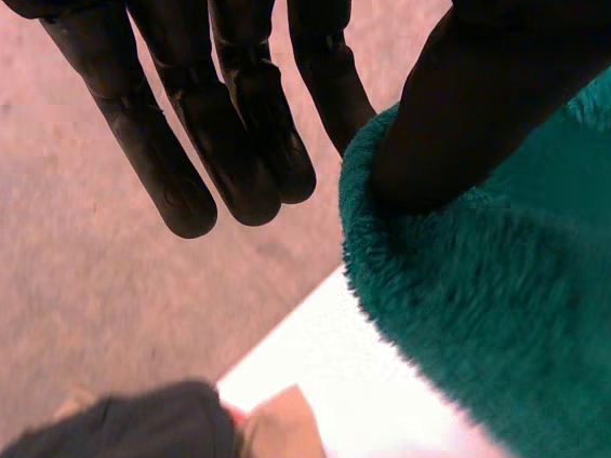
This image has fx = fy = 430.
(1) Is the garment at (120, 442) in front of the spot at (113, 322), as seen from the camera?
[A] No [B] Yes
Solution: B
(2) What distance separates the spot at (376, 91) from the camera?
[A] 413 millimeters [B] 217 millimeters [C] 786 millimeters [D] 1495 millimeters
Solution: C
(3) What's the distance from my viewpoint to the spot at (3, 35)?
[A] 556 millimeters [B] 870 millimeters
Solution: A
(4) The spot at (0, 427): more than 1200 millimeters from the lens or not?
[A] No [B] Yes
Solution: A
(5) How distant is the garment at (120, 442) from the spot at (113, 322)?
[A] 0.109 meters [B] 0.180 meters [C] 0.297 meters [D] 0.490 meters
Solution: C
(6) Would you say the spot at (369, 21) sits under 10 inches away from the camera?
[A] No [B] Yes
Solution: A
